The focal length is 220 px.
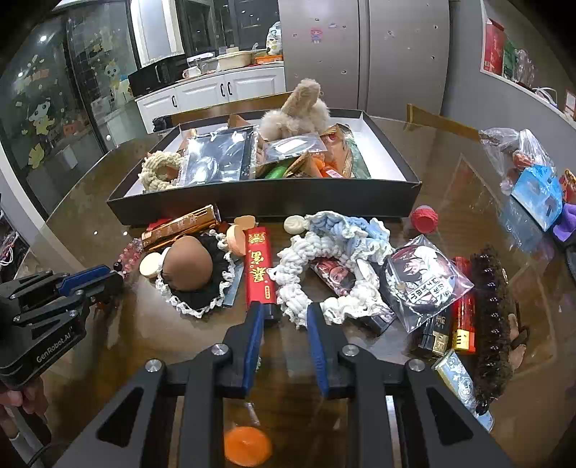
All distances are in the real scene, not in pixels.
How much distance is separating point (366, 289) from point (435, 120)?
0.55m

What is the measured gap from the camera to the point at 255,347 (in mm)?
89

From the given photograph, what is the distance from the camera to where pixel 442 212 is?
0.19 metres

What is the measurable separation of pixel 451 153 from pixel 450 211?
199 millimetres

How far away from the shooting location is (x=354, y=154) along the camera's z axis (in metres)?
0.25

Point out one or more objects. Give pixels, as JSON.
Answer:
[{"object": "orange ball", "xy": [247, 446]}]

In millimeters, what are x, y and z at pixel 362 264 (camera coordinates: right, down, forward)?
(51, 10, 136)

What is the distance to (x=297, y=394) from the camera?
111 millimetres

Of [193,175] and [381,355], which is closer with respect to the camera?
[381,355]

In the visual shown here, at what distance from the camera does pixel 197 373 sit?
63 mm

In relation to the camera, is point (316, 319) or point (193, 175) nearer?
point (316, 319)

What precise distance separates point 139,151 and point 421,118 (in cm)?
66.0

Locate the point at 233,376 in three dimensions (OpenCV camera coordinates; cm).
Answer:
(-1.8, 4.5, 6.7)

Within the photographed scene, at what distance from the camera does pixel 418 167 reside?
252 mm

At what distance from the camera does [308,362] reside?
12.3 centimetres

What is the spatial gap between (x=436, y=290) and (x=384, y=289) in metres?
0.04

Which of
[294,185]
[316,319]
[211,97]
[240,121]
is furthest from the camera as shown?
[211,97]

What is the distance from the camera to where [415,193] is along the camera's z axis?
0.529 feet
